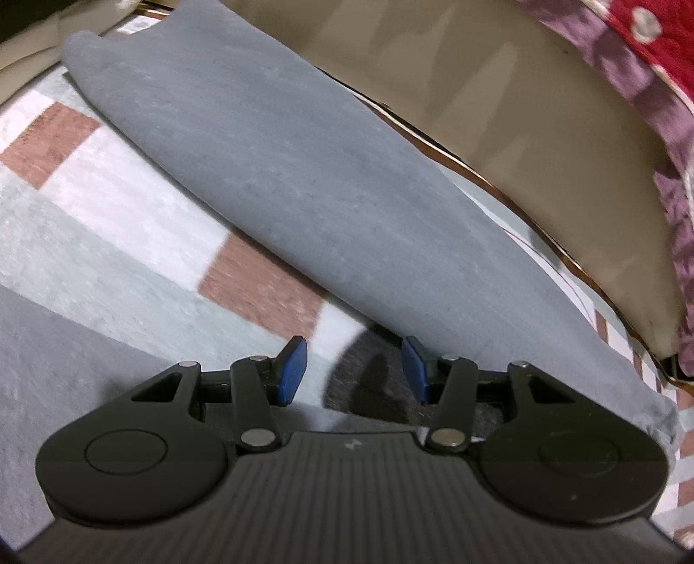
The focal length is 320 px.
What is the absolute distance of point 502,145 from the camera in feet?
1.026

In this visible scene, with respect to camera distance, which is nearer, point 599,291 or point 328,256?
point 328,256

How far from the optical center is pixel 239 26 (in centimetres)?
23.2

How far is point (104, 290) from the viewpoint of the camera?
0.424 ft

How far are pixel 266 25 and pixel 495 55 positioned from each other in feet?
0.788

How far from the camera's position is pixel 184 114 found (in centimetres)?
18.7

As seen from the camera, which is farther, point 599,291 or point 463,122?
point 599,291

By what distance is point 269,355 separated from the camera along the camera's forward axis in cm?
16.4

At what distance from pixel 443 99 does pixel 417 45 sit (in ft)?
0.212

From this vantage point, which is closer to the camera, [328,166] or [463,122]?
[328,166]

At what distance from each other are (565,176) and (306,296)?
1.055 feet

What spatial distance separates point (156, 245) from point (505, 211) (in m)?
0.341

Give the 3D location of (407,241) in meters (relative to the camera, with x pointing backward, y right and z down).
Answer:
(-0.210, 0.036, -0.020)

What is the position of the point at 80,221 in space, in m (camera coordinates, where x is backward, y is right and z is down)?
(-0.134, -0.154, -0.028)

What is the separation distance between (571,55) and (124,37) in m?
0.429

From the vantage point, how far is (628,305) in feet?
1.363

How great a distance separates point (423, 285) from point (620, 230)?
1.111 feet

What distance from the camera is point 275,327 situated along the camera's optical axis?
17.2 cm

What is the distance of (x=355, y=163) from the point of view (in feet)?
0.725

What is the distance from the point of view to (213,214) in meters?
0.180

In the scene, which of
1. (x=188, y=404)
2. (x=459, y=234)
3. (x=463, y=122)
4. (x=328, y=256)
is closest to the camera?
(x=188, y=404)

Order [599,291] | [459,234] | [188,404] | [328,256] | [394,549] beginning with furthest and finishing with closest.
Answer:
[599,291] > [459,234] > [328,256] > [188,404] > [394,549]

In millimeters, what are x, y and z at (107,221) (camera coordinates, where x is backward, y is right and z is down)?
(-143, -137, -28)
